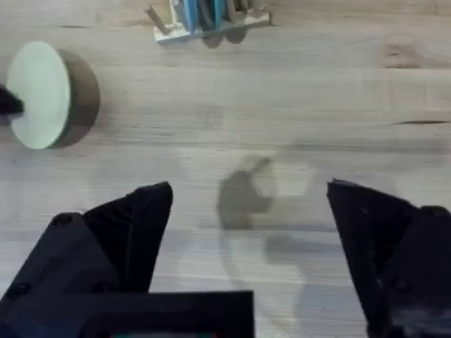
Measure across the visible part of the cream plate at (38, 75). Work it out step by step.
Actual span ≈ 12.0 cm
Opposite edges: (38, 41), (38, 148)
Span in the image = 148 - 41 = 107 px
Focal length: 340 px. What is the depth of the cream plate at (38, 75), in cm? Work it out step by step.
Distance from the camera = focal length · actual span / span in the image = 340 · 12.0 / 107 = 38.1 cm
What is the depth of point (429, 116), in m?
0.37
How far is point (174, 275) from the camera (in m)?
0.39
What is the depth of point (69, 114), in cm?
36.9
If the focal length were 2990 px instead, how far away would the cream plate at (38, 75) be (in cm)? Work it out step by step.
Distance from the camera = focal length · actual span / span in the image = 2990 · 12.0 / 107 = 335.3 cm
